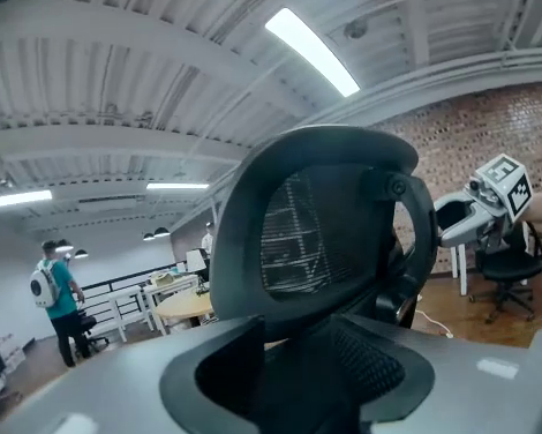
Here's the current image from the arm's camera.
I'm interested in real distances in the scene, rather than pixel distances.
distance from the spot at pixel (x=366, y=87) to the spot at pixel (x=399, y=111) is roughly 0.7 m
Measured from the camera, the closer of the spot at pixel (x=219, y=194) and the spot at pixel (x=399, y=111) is the spot at pixel (x=399, y=111).
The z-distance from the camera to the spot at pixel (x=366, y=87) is 2.1 m.
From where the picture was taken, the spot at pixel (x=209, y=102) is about 2.2 m away.
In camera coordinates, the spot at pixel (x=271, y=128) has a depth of 3.1 m.
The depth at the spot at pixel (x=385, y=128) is 2.1 m.
